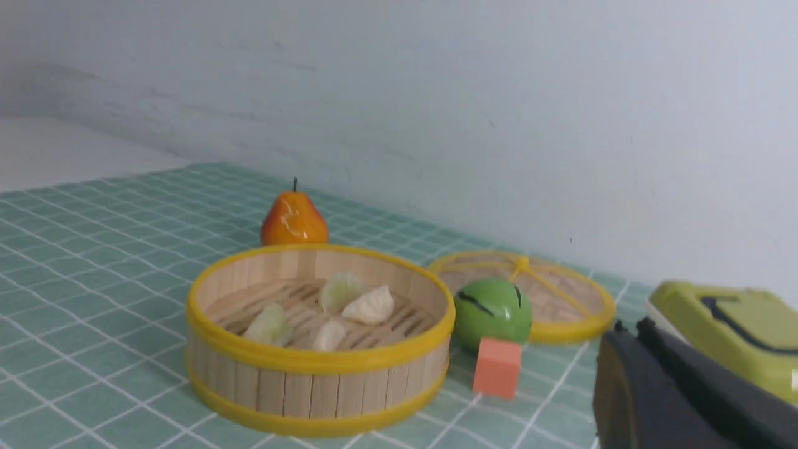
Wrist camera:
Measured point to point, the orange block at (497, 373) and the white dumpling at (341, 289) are 17.5 cm apart.
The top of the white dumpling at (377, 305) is 5.6 cm above the table.
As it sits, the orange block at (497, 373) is 3.4 cm tall.
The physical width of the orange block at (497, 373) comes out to 3.6 cm.
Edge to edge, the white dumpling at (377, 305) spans 2.8 cm.
